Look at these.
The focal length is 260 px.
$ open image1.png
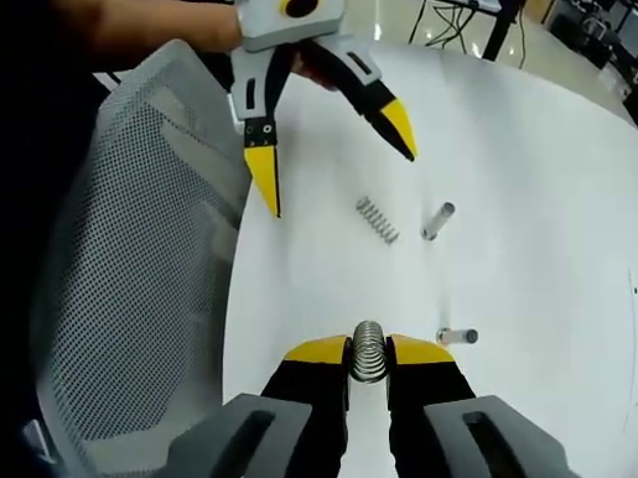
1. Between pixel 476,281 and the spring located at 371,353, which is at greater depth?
pixel 476,281
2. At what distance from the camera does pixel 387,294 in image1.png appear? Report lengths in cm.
23.3 cm
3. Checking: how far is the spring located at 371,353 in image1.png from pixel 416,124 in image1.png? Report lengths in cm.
30.1 cm
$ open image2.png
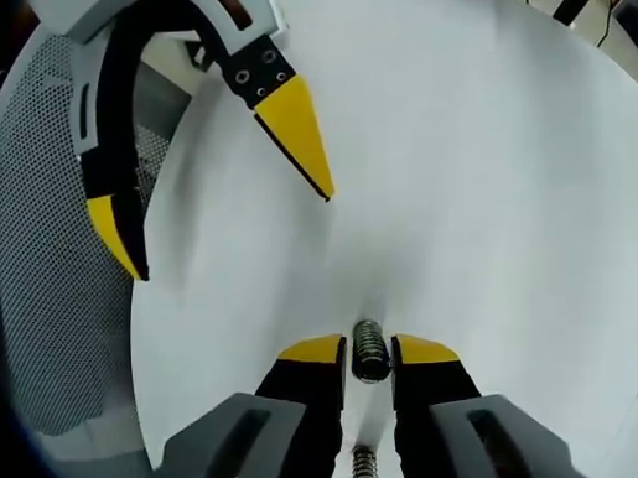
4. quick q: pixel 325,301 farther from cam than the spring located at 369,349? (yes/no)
yes
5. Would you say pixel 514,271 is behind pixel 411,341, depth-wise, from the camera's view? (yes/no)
yes
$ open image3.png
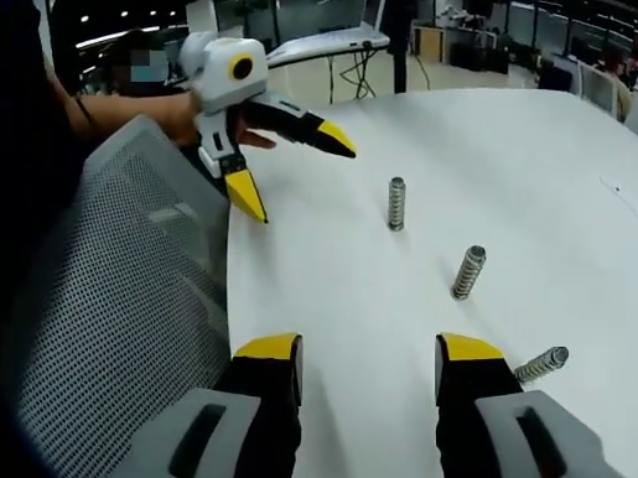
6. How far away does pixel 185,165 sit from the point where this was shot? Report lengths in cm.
29.7 cm
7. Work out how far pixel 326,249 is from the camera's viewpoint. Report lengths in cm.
26.2 cm
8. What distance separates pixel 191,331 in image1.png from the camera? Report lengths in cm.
23.4 cm
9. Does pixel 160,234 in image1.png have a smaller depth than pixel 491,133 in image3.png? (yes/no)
yes
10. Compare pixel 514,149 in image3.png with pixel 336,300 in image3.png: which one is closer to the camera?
pixel 336,300 in image3.png
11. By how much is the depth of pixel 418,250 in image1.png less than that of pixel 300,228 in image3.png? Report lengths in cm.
4.5 cm
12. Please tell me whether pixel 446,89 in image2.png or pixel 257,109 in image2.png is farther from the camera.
pixel 446,89 in image2.png
